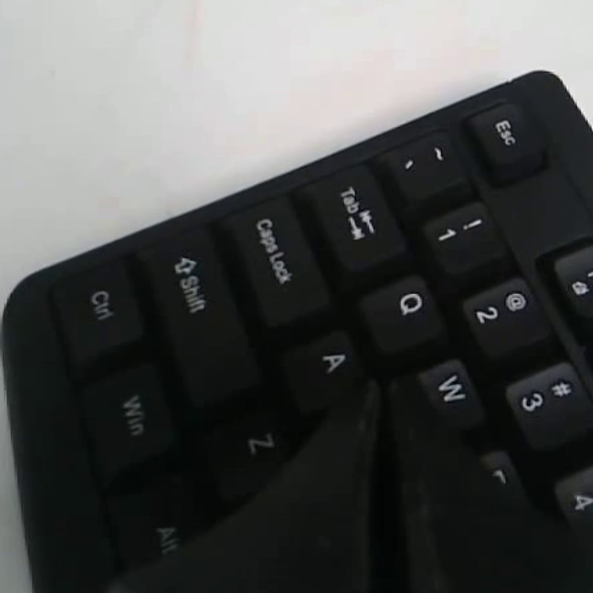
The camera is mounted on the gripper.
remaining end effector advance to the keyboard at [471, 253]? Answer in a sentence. The axial distance from the jaws to the keyboard at [471, 253] is 3.0 cm.
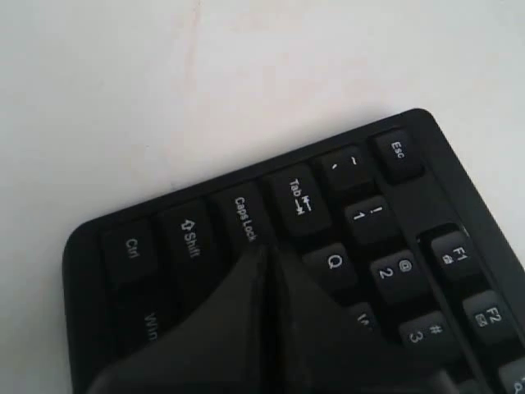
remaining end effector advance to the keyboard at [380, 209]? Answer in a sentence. The axial distance from the jaws to the keyboard at [380, 209] is 2.0 cm.
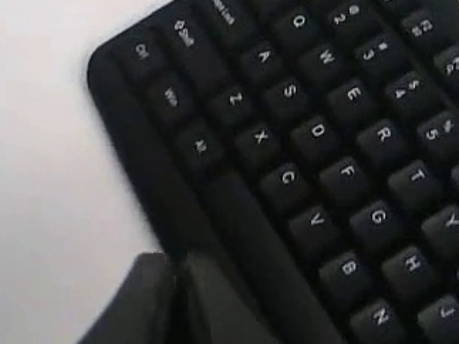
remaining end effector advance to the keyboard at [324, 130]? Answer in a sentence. The axial distance from the jaws to the keyboard at [324, 130] is 14.5 cm.
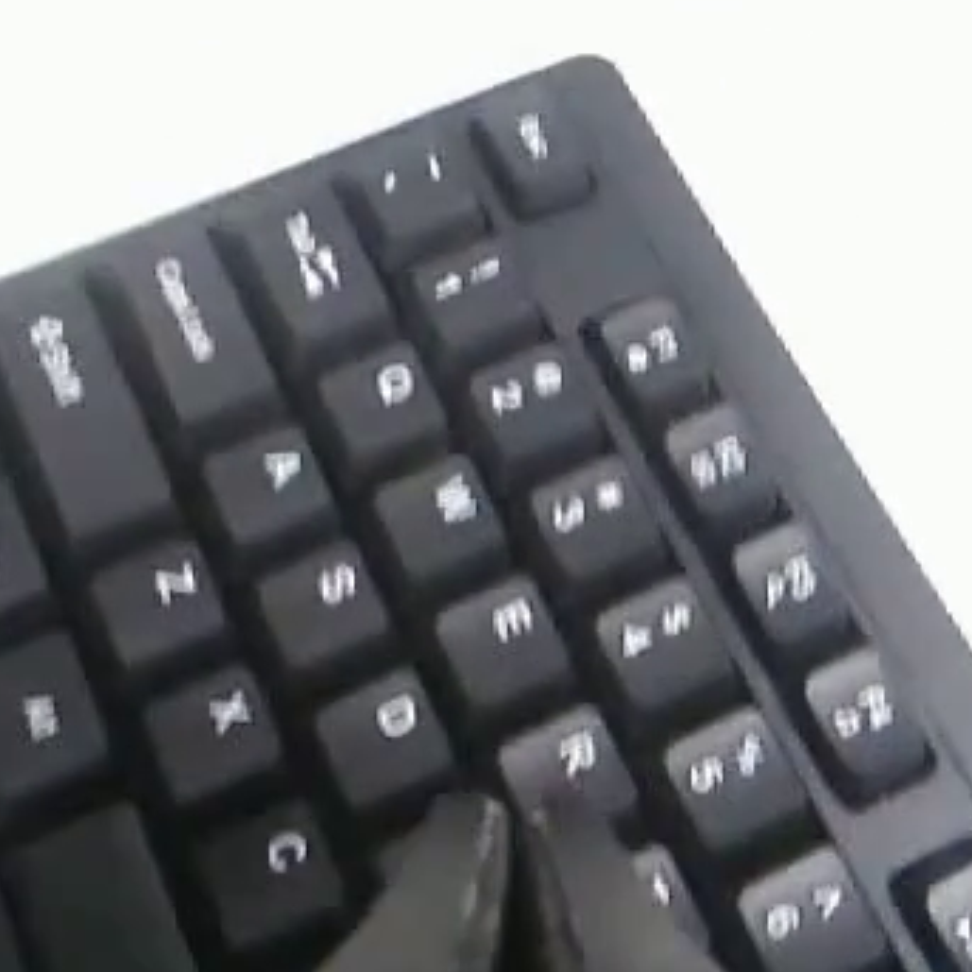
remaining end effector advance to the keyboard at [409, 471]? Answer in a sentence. The axial distance from the jaws to the keyboard at [409, 471] is 8.4 cm.
